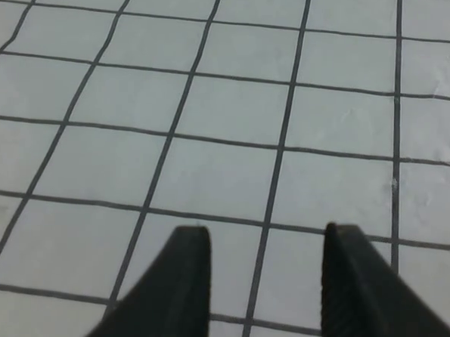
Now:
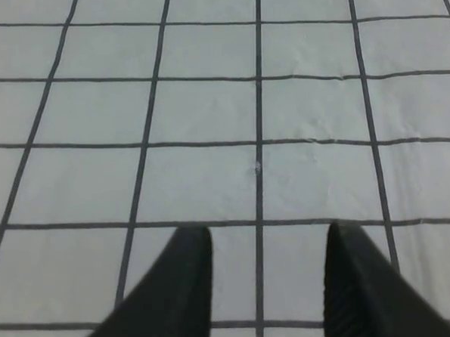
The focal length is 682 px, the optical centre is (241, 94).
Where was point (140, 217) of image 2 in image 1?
[274, 219]
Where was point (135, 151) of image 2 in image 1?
[271, 153]
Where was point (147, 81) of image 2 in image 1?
[285, 85]
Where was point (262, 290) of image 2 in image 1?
hidden
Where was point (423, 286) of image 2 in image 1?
out of view
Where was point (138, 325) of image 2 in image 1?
on the gripper
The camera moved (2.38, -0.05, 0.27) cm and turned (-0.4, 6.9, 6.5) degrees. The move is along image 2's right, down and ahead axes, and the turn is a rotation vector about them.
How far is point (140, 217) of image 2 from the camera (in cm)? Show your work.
Match in image 1: (274, 219)
Lens distortion: small
Corrected for the turn = (274, 219) rotated by (0.4, -6.9, -6.5) degrees = (206, 214)
Shift in x = 206 − 140 = 66 px
Pixels from centre = 206 − 241 = -35 px
Depth = (focal length × move right − pixels from centre × move ahead) ÷ shift = (682 × 2.38 − (-35) × 0.27) ÷ 66 = (1623.16 − (-9.45)) ÷ 66 = 1632.61 ÷ 66 = 24.7 cm
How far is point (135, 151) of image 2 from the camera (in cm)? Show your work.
Match in image 1: (271, 153)
Lens distortion: small
Corrected for the turn = (271, 153) rotated by (0.4, -6.9, -6.5) degrees = (195, 149)
Shift in x = 195 − 135 = 60 px
Pixels from centre = 195 − 241 = -46 px
Depth = (focal length × move right − pixels from centre × move ahead) ÷ shift = (682 × 2.38 − (-46) × 0.27) ÷ 60 = (1623.16 − (-12.42)) ÷ 60 = 1635.58 ÷ 60 = 27.3 cm
